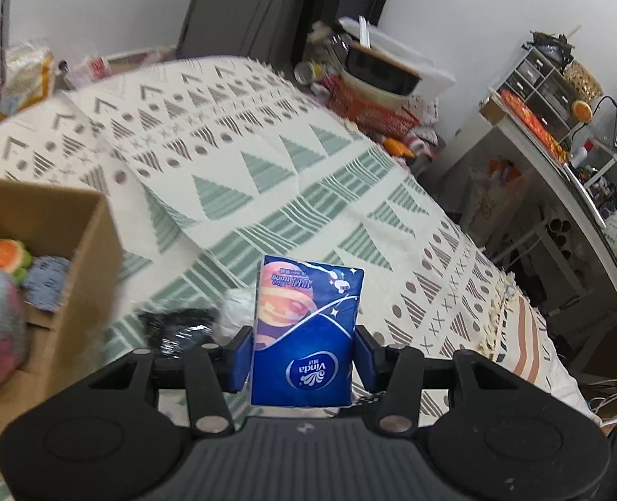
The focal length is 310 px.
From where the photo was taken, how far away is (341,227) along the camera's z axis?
0.386 meters

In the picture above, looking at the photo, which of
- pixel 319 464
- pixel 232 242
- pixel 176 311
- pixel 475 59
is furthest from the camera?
pixel 475 59

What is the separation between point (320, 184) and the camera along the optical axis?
421mm

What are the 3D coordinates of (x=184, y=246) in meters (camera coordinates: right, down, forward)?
(-0.116, -0.004, 0.280)

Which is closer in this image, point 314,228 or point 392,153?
point 314,228

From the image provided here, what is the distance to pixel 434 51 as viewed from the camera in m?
0.744

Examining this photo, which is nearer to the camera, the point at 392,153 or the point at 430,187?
the point at 392,153

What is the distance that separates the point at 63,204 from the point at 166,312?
11.9 cm

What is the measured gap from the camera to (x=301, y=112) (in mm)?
511

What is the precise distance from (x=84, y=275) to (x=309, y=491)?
0.176 metres

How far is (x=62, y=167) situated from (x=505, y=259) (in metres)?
1.035

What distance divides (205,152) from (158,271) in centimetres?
18.5

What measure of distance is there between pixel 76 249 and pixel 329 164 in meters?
0.360

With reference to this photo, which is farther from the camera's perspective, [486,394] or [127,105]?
[127,105]

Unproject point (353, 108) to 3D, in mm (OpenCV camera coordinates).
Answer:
(86, -273, 554)

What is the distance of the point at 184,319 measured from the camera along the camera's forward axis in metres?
0.226

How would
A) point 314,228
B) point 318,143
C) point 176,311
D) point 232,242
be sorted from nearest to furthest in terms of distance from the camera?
1. point 176,311
2. point 232,242
3. point 314,228
4. point 318,143

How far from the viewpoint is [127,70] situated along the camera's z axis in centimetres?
104.1

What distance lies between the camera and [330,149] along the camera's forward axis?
1.590 feet

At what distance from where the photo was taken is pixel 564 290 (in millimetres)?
725

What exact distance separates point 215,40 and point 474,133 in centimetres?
124.3

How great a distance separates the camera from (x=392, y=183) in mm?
501

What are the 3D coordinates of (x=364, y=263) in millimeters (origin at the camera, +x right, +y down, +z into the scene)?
(65, 15, 362)
